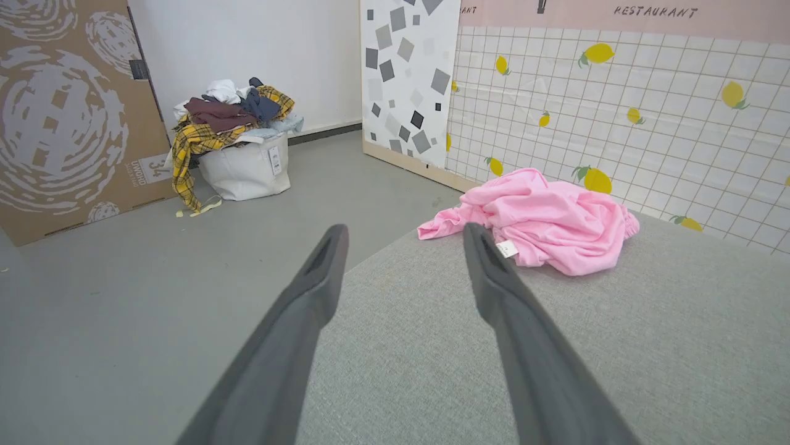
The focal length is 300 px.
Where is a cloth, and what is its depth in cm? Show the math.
Pixel: (223, 116)
Edges: (216, 133), (222, 103)
Size in the image = sqrt((222 - 216)^2 + (133 - 103)^2) = 31 px
Actual size: about 10.7 cm
Depth = focal length * actual size / size in the image = 300 * 10.7 / 31 = 103.5 cm
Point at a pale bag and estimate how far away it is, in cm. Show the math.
Pixel: (237, 170)
Edges: (200, 169), (287, 164)
Size in the image = sqrt((287 - 200)^2 + (169 - 164)^2) = 87 px
Actual size: about 34.4 cm
Depth = focal length * actual size / size in the image = 300 * 34.4 / 87 = 118.6 cm
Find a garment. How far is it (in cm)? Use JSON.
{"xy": [566, 224], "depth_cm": 31.6}
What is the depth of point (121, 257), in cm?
97.7
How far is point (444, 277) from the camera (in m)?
0.334
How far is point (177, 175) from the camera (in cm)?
109.9
